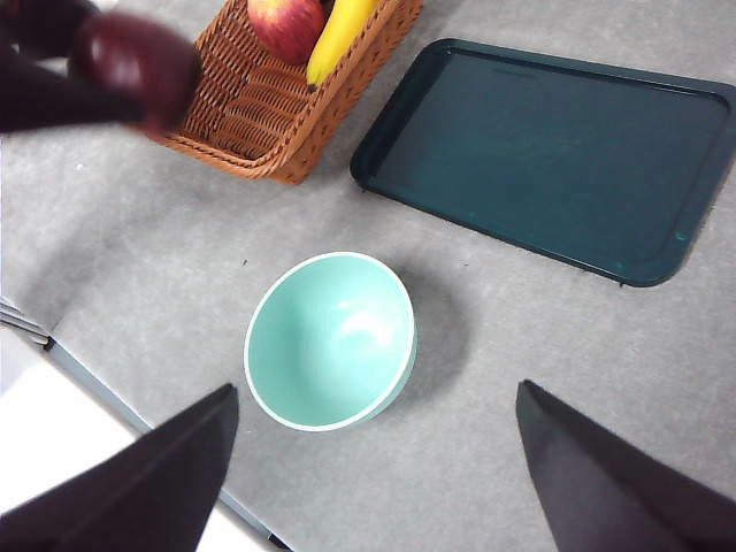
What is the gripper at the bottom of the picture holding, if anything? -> nothing
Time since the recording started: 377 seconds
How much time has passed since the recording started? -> 377 seconds
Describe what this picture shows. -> A mint-green bowl, a dark flat tray and a woven basket with fruit sit on a grey surface, with a blurry dark red object near the top left and open gripper fingers at the bottom.
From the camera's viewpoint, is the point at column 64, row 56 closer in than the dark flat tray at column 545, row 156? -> Yes
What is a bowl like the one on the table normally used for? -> holding food
